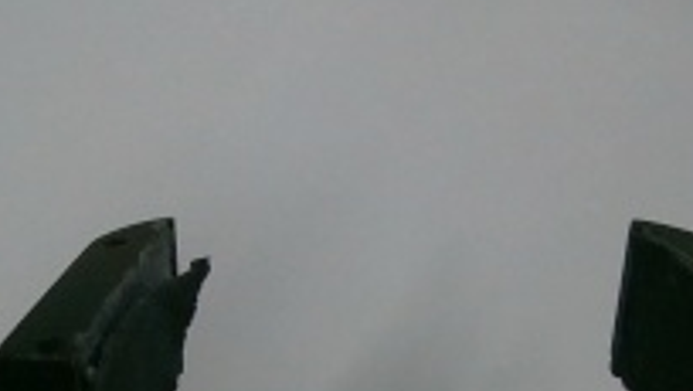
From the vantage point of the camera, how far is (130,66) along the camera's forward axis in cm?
24.0

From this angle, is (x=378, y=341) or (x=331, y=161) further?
(x=331, y=161)

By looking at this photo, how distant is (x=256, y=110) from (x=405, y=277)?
2.91 inches

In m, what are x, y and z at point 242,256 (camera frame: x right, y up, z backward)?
(-0.028, -0.017, -0.199)

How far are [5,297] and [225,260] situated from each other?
5.6cm

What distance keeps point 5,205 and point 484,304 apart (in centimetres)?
13.4

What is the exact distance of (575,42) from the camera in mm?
271

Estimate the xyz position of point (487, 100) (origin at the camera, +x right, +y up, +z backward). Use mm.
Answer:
(47, 31, -248)

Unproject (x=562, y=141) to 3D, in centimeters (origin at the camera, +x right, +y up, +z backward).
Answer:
(7.0, 1.7, -24.0)

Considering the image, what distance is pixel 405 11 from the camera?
0.272 m

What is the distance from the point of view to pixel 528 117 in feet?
0.803

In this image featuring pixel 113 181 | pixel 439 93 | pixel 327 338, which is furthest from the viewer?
pixel 439 93

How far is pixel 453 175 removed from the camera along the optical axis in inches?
8.90

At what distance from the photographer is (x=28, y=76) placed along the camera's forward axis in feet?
0.763

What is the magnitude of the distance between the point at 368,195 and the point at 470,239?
0.032 meters

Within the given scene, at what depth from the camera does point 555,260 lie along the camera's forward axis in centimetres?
21.0

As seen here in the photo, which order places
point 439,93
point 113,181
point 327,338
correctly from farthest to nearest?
point 439,93 → point 113,181 → point 327,338

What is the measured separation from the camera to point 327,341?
0.187 meters

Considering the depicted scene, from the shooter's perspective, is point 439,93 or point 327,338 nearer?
point 327,338

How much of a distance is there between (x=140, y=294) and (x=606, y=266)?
15.9 centimetres

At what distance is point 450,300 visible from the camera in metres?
0.198

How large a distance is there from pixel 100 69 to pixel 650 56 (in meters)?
0.193

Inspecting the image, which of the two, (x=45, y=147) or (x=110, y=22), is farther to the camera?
(x=110, y=22)
